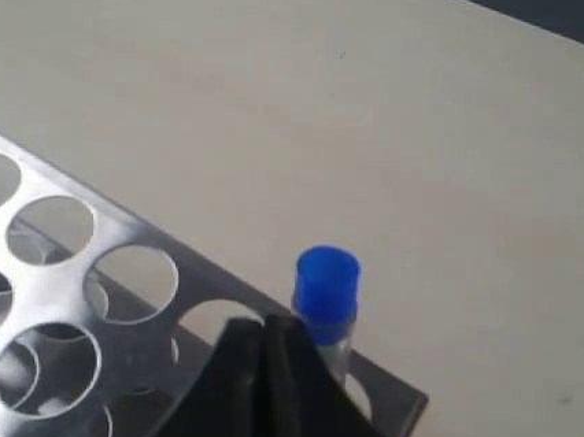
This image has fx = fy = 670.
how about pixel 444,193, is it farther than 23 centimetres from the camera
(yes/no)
Yes
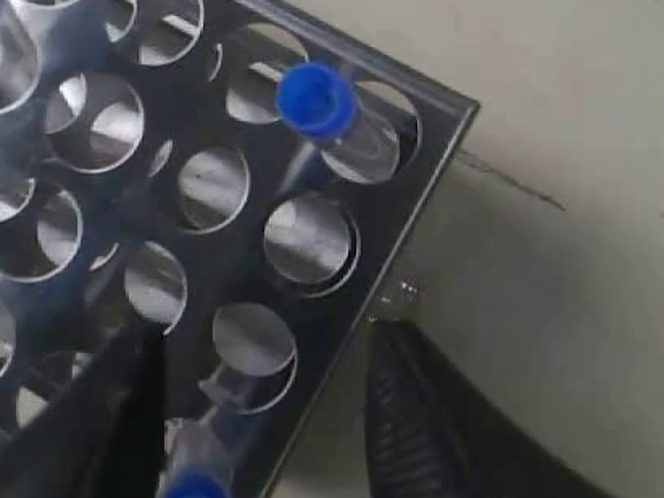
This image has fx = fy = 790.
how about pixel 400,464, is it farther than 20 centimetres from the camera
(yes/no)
No
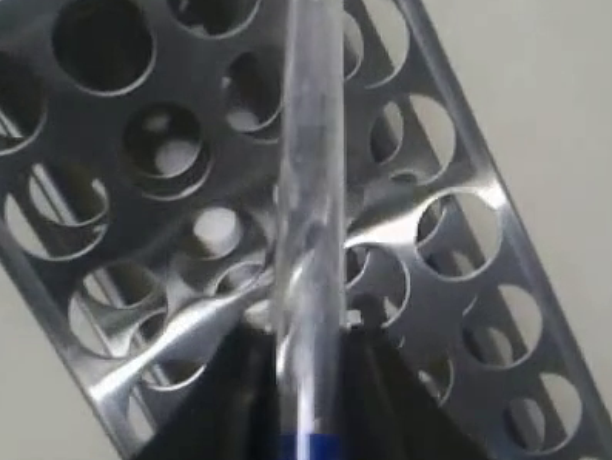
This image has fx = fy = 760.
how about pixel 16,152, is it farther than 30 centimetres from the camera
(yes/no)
No
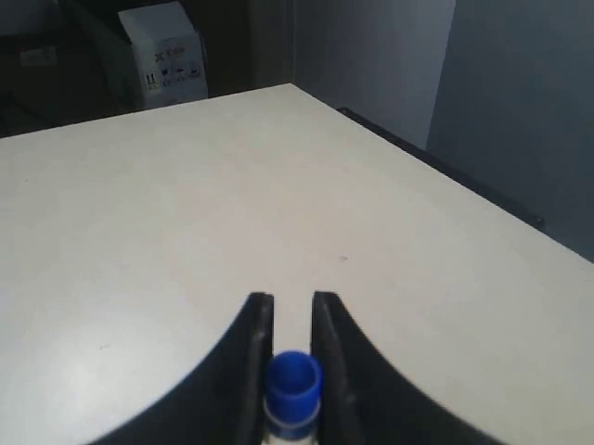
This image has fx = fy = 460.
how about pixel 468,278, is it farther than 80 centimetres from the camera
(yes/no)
No
